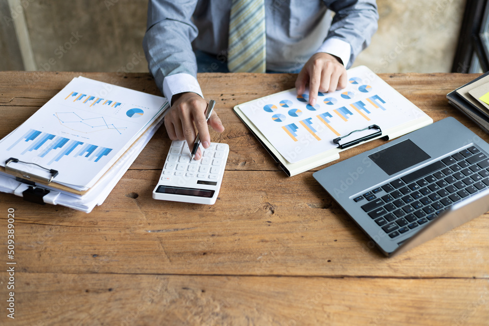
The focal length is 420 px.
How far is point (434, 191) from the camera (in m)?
0.56
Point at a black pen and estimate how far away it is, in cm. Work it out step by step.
Position in the image: (197, 137)
Opposite edges: (190, 160), (213, 99)
Apparent size = sqrt((213 - 190)^2 + (160 - 99)^2) = 65 px
Actual size: about 10.3 cm
Depth = focal length * actual size / apparent size = 420 * 10.3 / 65 = 66.6 cm
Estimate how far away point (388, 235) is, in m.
0.53
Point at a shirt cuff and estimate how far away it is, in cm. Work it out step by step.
Position in the image: (180, 85)
Opposite edges: (163, 86), (199, 85)
Apparent size = sqrt((199 - 163)^2 + (86 - 85)^2) = 36 px
Actual size: about 6.3 cm
Depth = focal length * actual size / apparent size = 420 * 6.3 / 36 = 73.5 cm
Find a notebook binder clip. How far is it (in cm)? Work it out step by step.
Position in the image: (28, 175)
Opposite edges: (5, 166), (52, 179)
Apparent size = sqrt((52 - 5)^2 + (179 - 166)^2) = 49 px
Actual size: about 6.6 cm
Depth = focal length * actual size / apparent size = 420 * 6.6 / 49 = 56.6 cm
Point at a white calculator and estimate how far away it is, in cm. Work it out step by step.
Position in the image: (192, 174)
Opposite edges: (153, 195), (228, 153)
Apparent size = sqrt((228 - 153)^2 + (195 - 153)^2) = 86 px
Actual size: about 12.3 cm
Depth = focal length * actual size / apparent size = 420 * 12.3 / 86 = 60.1 cm
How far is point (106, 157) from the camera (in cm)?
59.3
